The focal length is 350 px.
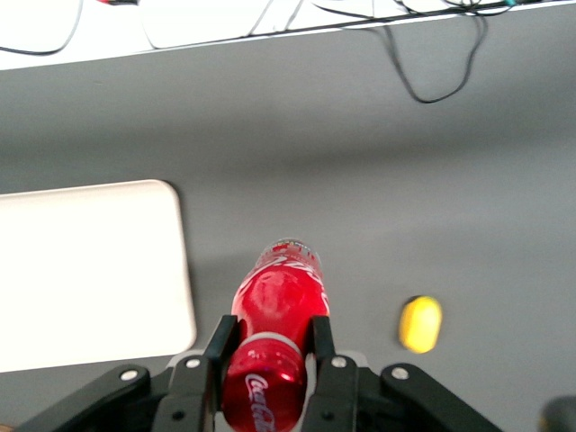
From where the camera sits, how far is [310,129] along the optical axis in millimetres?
505

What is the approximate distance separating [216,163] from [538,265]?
51.8cm

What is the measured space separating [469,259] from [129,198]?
519 millimetres

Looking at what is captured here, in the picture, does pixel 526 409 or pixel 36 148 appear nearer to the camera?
pixel 36 148

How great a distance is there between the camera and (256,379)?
10.7 centimetres

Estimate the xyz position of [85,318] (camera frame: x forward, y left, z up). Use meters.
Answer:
(0.517, 0.310, -0.153)

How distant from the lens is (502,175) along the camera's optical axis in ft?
1.706

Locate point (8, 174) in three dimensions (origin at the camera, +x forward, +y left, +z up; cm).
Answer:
(49.7, 41.1, 6.1)

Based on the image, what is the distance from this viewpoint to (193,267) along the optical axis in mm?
517

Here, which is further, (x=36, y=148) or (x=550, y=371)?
(x=550, y=371)

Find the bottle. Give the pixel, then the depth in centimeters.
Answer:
[277, 315], 13.9 centimeters

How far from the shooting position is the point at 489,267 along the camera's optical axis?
20.93 inches

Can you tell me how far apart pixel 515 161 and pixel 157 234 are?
1.788ft

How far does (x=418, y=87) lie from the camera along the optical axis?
505 mm

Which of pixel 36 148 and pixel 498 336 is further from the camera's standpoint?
pixel 498 336

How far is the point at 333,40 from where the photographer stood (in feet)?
1.627

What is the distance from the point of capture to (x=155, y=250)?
1.675 feet

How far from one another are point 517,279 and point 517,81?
300 millimetres
